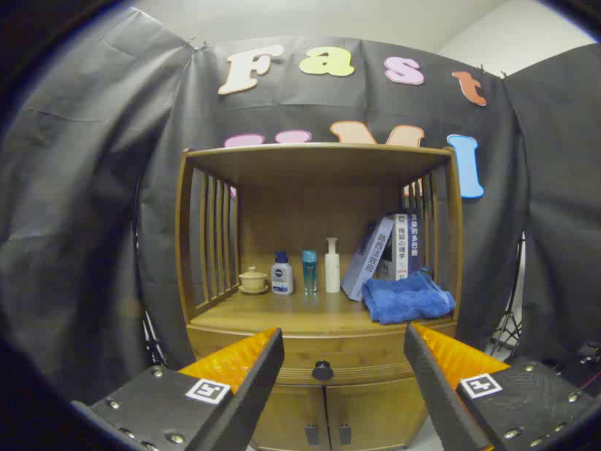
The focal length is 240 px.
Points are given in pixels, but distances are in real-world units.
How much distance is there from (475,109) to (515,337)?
4.694ft

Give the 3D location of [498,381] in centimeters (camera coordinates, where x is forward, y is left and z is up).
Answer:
(4.5, -6.8, -6.5)

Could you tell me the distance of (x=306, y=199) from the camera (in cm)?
77.2

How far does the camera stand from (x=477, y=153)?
0.777 metres

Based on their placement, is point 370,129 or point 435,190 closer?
point 435,190

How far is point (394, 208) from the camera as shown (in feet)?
2.454

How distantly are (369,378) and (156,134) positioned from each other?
3.749 ft

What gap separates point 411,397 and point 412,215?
519 mm

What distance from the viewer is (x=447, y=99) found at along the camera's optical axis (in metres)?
0.818

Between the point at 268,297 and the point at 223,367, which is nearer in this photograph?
the point at 223,367

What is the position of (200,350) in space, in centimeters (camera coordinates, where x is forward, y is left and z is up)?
(39.4, 21.7, -27.9)

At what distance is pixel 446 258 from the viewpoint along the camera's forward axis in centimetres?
50.1

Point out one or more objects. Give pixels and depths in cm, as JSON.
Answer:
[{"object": "wooden cabinet", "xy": [317, 310], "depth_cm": 52.4}, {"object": "round black knob", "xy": [322, 370], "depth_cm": 34.9}, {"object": "small lidded cup", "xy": [252, 281], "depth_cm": 66.1}, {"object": "folded blue towel", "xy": [407, 298], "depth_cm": 40.0}, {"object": "top shelf", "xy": [317, 156], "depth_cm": 48.2}]

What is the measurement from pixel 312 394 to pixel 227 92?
1195mm

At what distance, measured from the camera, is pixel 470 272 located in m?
0.759

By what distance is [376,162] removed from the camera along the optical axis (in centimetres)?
50.3

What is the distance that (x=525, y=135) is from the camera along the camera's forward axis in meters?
0.740

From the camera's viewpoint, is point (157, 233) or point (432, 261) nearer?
point (432, 261)
